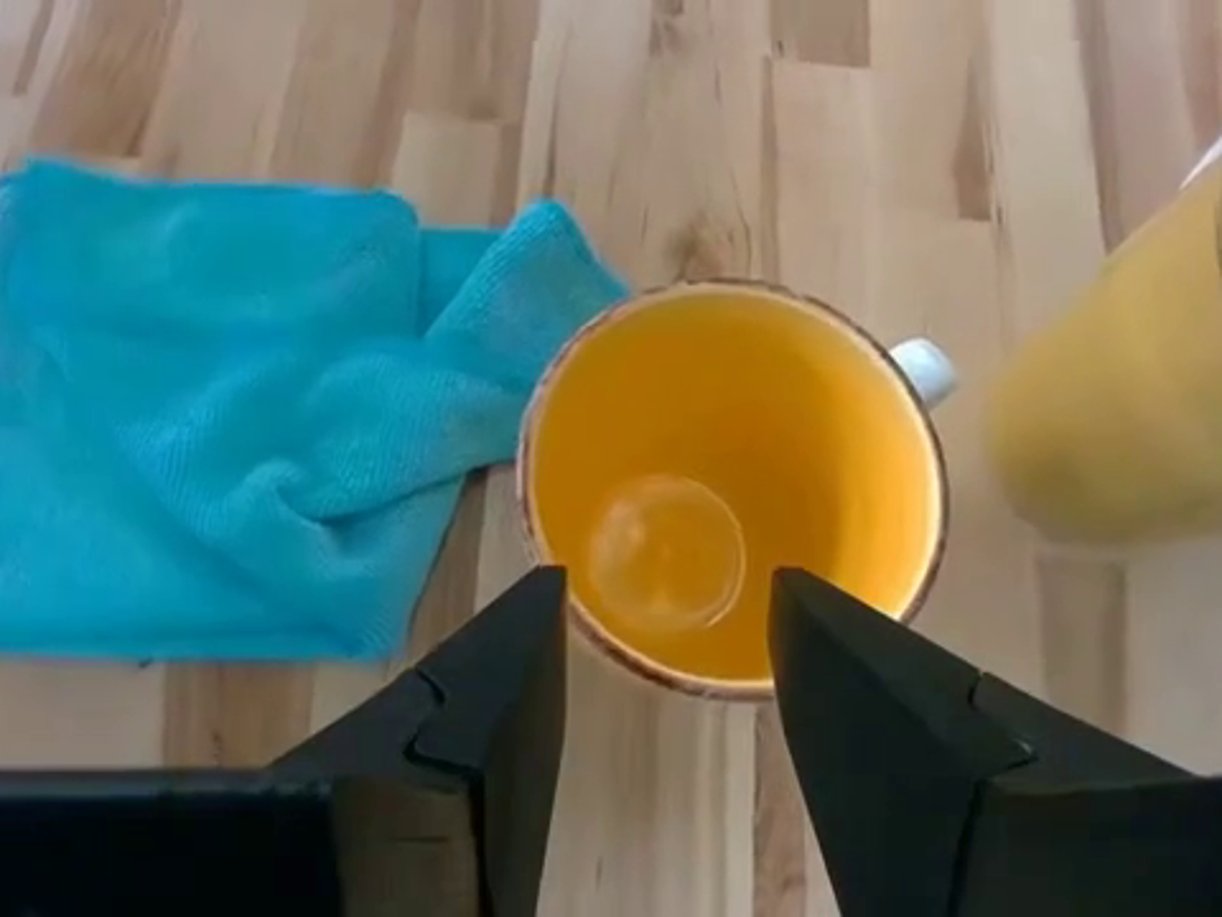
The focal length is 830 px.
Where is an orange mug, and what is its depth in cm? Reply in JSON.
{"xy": [729, 457], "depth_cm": 21.3}
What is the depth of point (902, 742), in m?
0.070
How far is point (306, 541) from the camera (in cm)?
23.3
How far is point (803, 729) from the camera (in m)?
0.093
